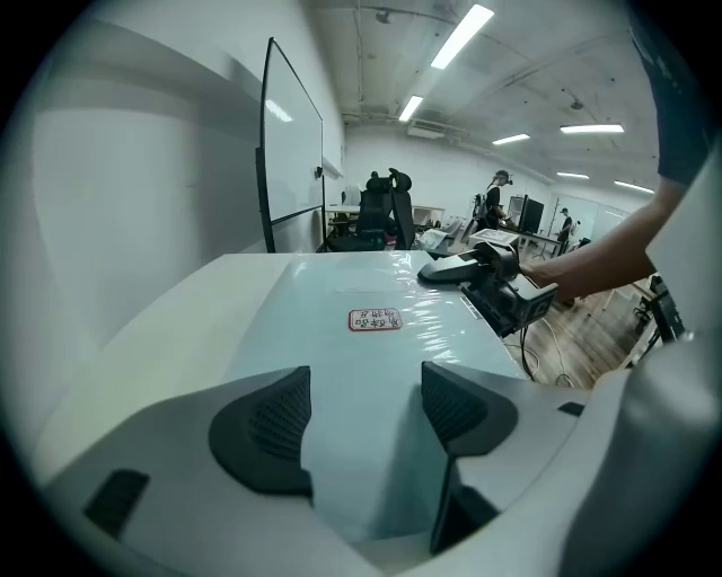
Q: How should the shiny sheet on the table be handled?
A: Keep it flat and avoid dragging the jaws across it, so it doesn't wrinkle or tear.
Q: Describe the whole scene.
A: A fisheye view looks past two gripper jaws at a pale table covered with a shiny, plastic-like sheet. An arm reaches in from the right beside a second gripper-like device. Behind the table are a whiteboard, black office chairs, desks and people in a white room with ceiling lights.
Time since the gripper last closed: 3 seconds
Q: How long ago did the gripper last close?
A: The gripper last closed 3 seconds ago.
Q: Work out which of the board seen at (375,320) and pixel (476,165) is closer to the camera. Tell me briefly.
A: the board seen at (375,320)
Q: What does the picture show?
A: A gripper's two open jaws face a table with a red-bordered label on it, in a bright white room where people are working.
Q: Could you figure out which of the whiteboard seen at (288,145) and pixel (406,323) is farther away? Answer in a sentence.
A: The farther one is the whiteboard seen at (288,145).
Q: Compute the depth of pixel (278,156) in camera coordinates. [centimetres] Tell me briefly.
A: About 64.6 centimetres from the camera.
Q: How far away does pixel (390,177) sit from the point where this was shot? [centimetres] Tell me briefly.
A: About 125.0 centimetres from the camera.
